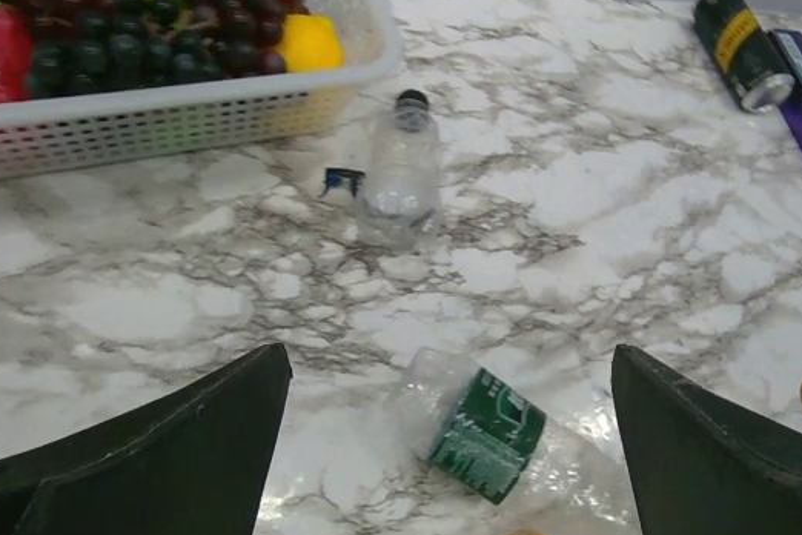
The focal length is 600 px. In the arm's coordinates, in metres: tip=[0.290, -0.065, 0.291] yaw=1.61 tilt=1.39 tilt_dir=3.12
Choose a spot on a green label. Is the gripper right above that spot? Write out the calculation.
Green label: pixel (487, 440)
Spot straight below the gripper: (339, 514)
Offset right in the picture ≈ 0.082 m
Offset up in the picture ≈ 0.040 m
Picture right, in the arm's axes = (cos(yaw), sin(yaw)) = (cos(1.61), sin(1.61)) = (-0.039, 0.999)
Picture up, in the arm's axes = (-sin(yaw), cos(yaw)) = (-0.999, -0.039)
Move = offset right × picture right + offset up × picture up = 0.082 × (-0.039, 0.999) + 0.040 × (-0.999, -0.039) = (-0.043, 0.080) m
Target = tip + move = (0.290, -0.065) + (-0.043, 0.080) = (0.247, 0.015) m
Length of the move = √((-0.043)² + 0.080²) = 0.091 m
Lined up (within 0.02 m)? 0.091 ≥ 0.02, so no
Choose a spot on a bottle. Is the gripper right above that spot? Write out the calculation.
Bottle: pixel (398, 202)
Spot straight below the gripper: (339, 514)
Offset right in the picture ≈ 0.015 m
Offset up in the picture ≈ 0.195 m
Picture right, in the arm's axes = (cos(yaw), sin(yaw)) = (cos(1.61), sin(1.61)) = (-0.039, 0.999)
Picture up, in the arm's axes = (-sin(yaw), cos(yaw)) = (-0.999, -0.039)
Move = offset right × picture right + offset up × picture up = 0.015 × (-0.039, 0.999) + 0.195 × (-0.999, -0.039) = (-0.195, 0.007) m
Target = tip + move = (0.290, -0.065) + (-0.195, 0.007) = (0.095, -0.058) m
Length of the move = √((-0.195)² + 0.007²) = 0.195 m
Lined up (within 0.02 m)? 0.195 ≥ 0.02, so no
